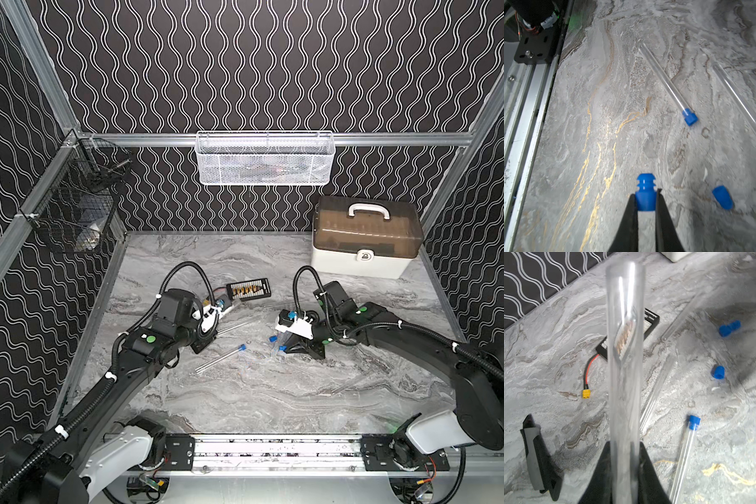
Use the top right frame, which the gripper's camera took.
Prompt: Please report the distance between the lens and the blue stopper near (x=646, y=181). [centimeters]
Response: 9.2 centimeters, roughly.

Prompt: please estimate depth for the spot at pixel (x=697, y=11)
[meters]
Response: It's roughly 0.243 meters from the lens.

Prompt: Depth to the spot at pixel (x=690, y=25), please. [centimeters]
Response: Its depth is about 23.7 centimeters.

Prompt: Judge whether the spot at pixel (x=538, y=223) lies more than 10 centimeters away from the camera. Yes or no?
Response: yes

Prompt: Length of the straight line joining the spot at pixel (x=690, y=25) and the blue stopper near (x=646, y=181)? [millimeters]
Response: That's roughly 267 millimeters.

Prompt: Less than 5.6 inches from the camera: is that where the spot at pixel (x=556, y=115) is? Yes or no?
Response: no

